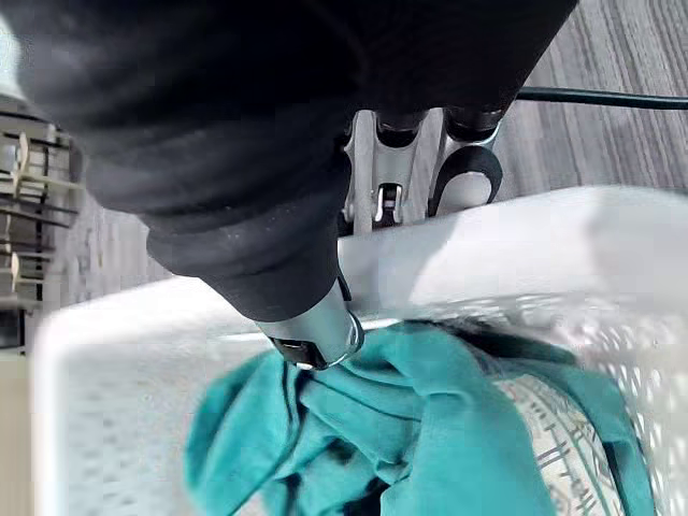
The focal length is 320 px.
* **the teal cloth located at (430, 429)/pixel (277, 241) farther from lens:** The teal cloth located at (430, 429)
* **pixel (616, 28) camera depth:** 488 mm
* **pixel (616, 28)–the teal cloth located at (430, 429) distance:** 704 mm
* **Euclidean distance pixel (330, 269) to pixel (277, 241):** 19 mm
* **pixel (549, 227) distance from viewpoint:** 81 mm
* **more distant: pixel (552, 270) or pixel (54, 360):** Pixel (54, 360)
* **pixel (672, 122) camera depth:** 444 mm
